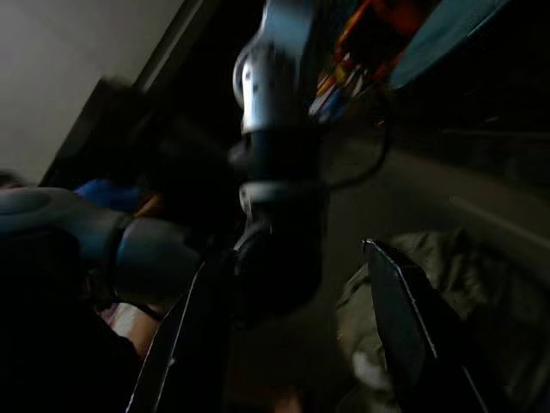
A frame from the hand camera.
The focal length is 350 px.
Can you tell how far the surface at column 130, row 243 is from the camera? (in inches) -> Roughly 10.2in.
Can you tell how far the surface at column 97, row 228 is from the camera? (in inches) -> Roughly 10.5in.
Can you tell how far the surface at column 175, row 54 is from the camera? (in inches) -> Roughly 36.3in.
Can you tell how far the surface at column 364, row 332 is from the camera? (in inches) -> Roughly 31.6in.
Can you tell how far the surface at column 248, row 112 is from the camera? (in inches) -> Roughly 9.9in.
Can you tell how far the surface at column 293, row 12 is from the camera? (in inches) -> Roughly 10.0in.
